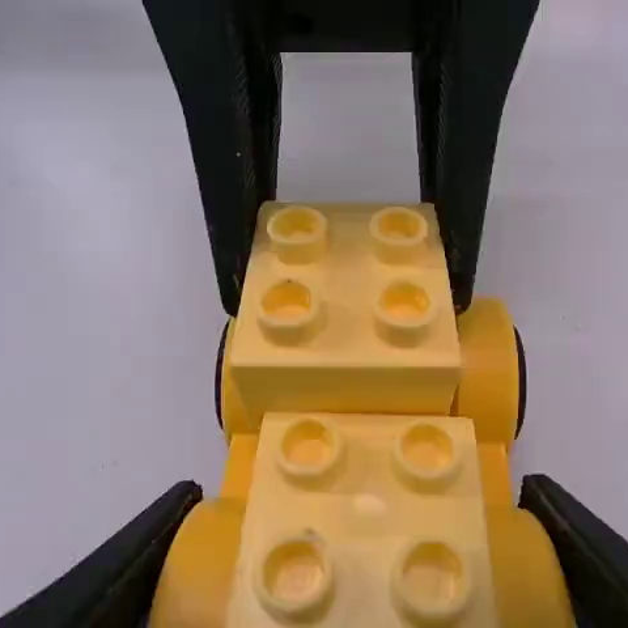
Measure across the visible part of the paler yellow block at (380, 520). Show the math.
Real size ≈ 3.1 cm
Endpoints: (245, 520), (484, 520)
Apparent size = 484 - 245 = 239 px
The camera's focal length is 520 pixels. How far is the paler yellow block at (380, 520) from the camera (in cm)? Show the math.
Depth = focal length × real size / apparent size = 520 × 3.1 / 239 = 6.7 cm
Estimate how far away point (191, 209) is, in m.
0.178
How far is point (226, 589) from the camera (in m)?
0.064
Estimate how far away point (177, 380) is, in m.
0.130
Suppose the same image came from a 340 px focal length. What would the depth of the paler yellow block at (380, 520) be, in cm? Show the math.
Depth = focal length × real size / apparent size = 340 × 3.1 / 239 = 4.4 cm
